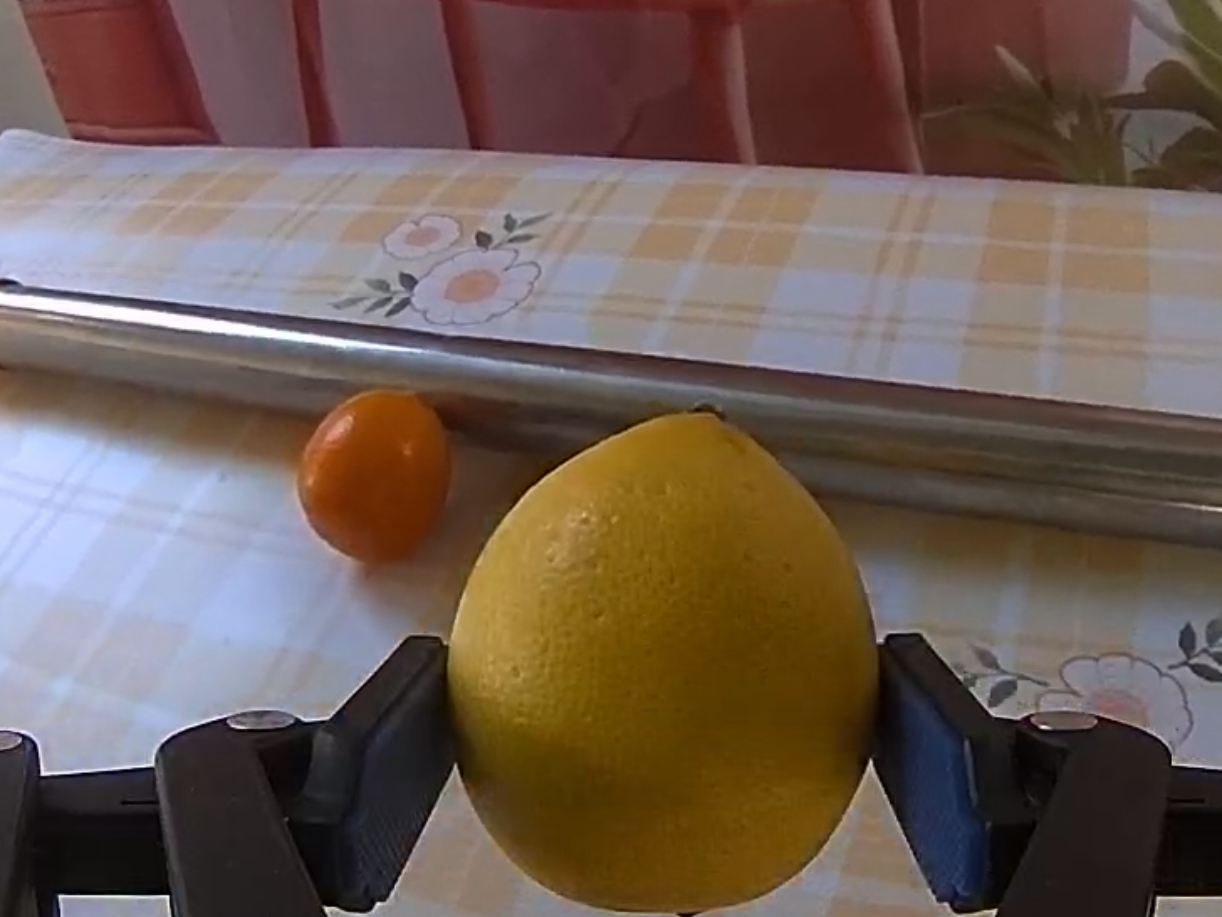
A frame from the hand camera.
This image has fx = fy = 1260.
Operator: Width across the lemon, please. [cm] A rough figure will do.
Robot: 4
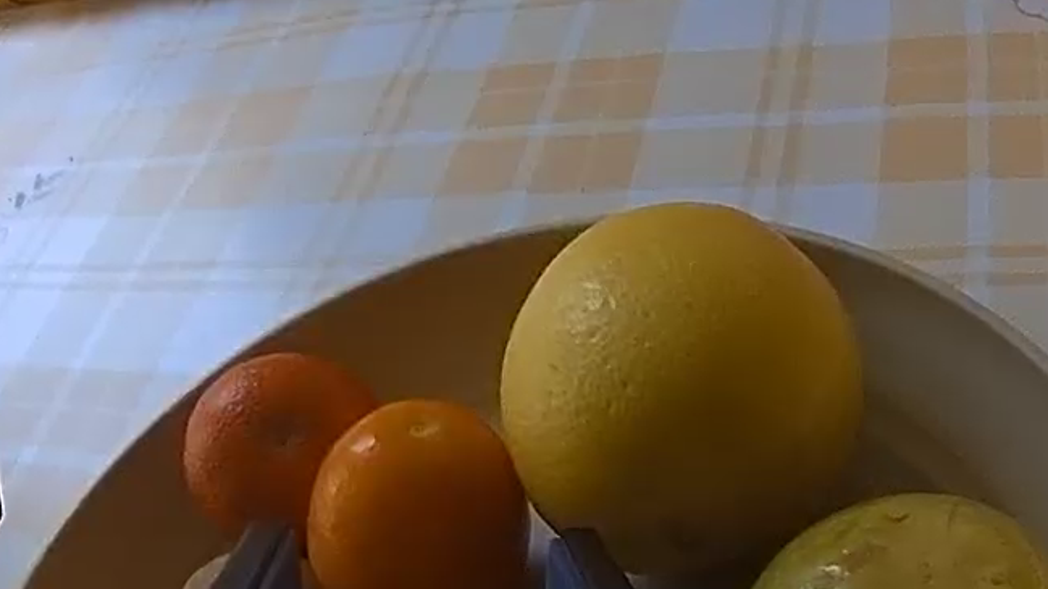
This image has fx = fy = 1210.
Operator: Width across the yellow-green fruit near <679, 360>, please. [cm] A rough figure will do.
Robot: 5
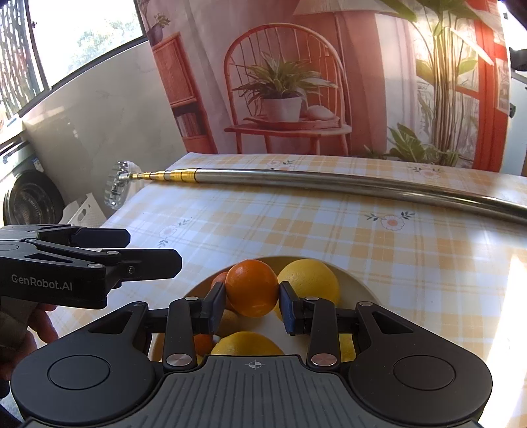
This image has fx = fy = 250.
Operator: Width across the small orange near <251, 282>, please. [cm] A rough figure will do.
Robot: 3
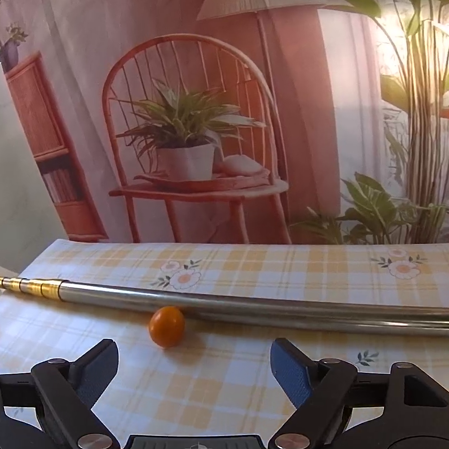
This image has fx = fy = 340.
Operator: Width across the orange, please. [cm] A rough figure will do.
Robot: 4
